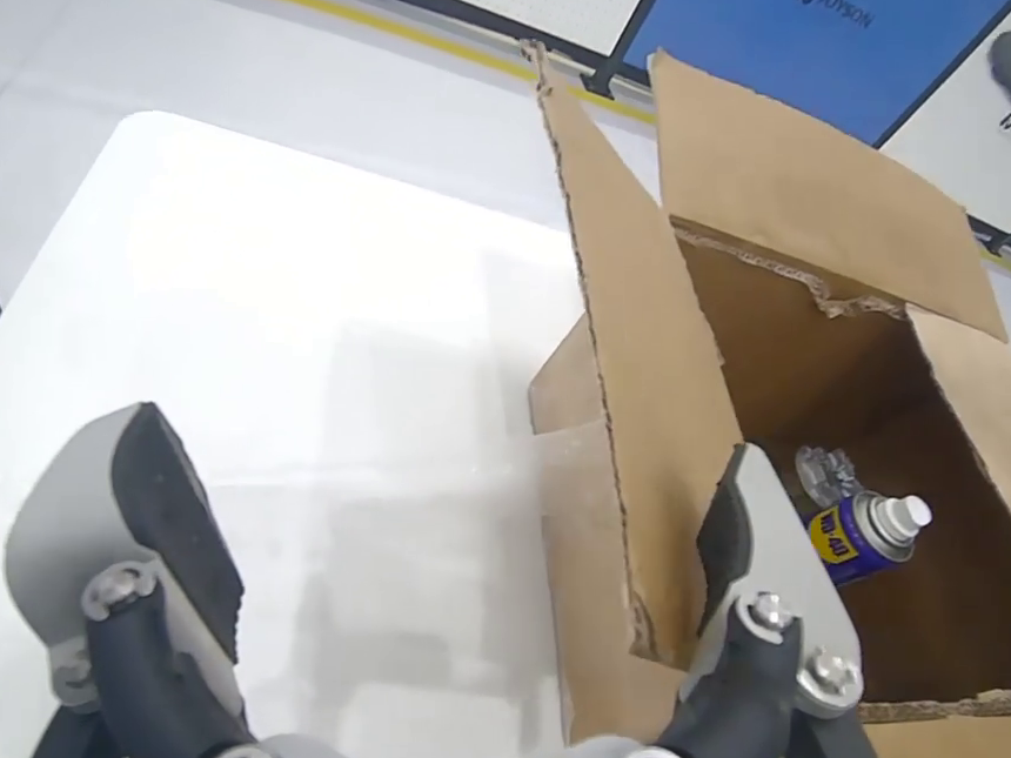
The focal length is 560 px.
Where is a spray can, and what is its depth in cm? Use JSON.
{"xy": [861, 535], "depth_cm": 30.4}
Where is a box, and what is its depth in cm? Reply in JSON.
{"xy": [803, 294], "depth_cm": 32.6}
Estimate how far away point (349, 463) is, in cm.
33.1
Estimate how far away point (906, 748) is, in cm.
15.9
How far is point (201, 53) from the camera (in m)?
1.486
